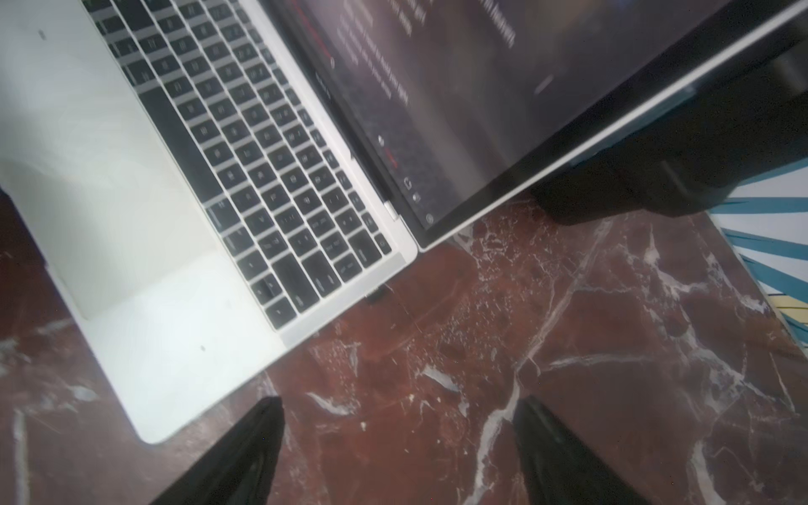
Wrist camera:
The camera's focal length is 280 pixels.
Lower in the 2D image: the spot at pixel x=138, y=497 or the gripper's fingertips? The spot at pixel x=138, y=497
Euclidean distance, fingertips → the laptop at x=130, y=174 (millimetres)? 236 millimetres
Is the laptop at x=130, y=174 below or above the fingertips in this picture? Above
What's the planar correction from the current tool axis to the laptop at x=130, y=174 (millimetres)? Left: 188 millimetres and up: 43 millimetres
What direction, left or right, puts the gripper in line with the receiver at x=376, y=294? Left
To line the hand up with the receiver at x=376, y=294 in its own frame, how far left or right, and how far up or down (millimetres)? Left: 18 millimetres and down: 44 millimetres
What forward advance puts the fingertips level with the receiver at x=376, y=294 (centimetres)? 12.5 centimetres
